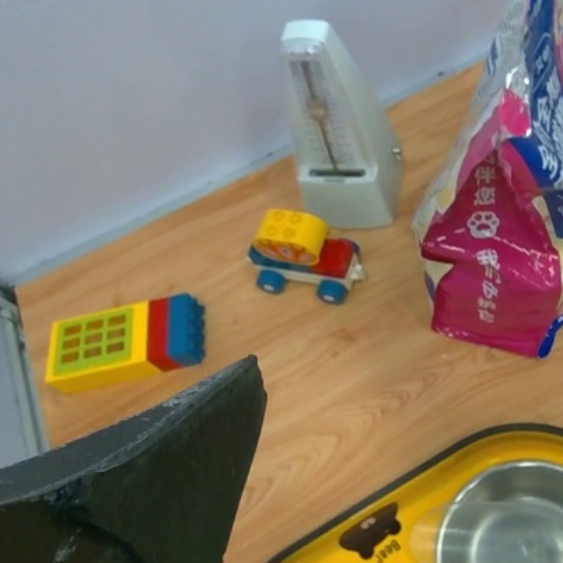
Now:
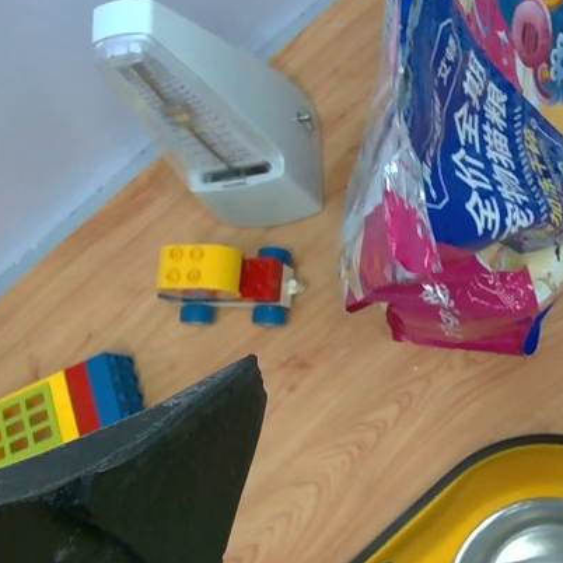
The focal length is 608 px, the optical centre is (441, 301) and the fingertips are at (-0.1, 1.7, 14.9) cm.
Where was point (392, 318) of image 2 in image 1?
[439, 297]
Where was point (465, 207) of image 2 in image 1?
[538, 148]
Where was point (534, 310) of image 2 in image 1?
[556, 302]
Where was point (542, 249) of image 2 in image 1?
out of view
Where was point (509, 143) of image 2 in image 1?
out of view
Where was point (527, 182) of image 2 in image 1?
out of view
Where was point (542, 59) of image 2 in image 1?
out of view
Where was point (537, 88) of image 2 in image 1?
out of view
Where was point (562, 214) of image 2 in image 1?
out of view
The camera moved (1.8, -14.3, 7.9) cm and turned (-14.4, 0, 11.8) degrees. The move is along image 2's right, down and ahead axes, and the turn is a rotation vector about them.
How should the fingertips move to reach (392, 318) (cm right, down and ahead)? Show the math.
Match in image 1: (439, 297)
Lens distortion: small
Without the rotation = (439, 297) rotated by (14.4, 0, -11.8) degrees = (422, 142)
Disparity in y = 142 - 318 = -176 px
Pixels from centre = 142 - 301 = -159 px
Depth = (focal length × move down - pixels from centre × move ahead) / disparity = (608 × (-14.3) - (-159) × 7.9) / (-176) = (-8694.4 - (-1256.1)) / (-176) = -7438.3 / (-176) = 42.3 cm
Right of the camera = (x - centre x) × depth / focal length = (392 - 441) × 42.3 / 608 = -3.4 cm
Down from the camera = (y - centre y) × depth / focal length = (318 - 301) × 42.3 / 608 = 1.2 cm
From the fingertips = (right, down, depth) - fingertips = (-3.4, 1.2, 42.3) - (-0.1, 1.7, 14.9) = (-3.3, -0.5, 27.4) cm
Would the fingertips close on that exact spot? no
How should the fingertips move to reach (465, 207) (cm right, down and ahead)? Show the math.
Match in image 1: (538, 148)
Lens distortion: small
Without the rotation = (538, 148) rotated by (14.4, 0, -11.8) degrees = (495, -48)
Disparity in y = -48 - 207 = -255 px
Pixels from centre = -48 - 301 = -349 px
Depth = (focal length × move down - pixels from centre × move ahead) / disparity = (608 × (-14.3) - (-349) × 7.9) / (-255) = (-8694.4 - (-2757.1)) / (-255) = -5937.3 / (-255) = 23.3 cm
Right of the camera = (x - centre x) × depth / focal length = (465 - 441) × 23.3 / 608 = 0.9 cm
Down from the camera = (y - centre y) × depth / focal length = (207 - 301) × 23.3 / 608 = -3.6 cm
From the fingertips = (right, down, depth) - fingertips = (0.9, -3.6, 23.3) - (-0.1, 1.7, 14.9) = (1.0, -5.3, 8.4) cm
Would the fingertips close on that exact spot? no
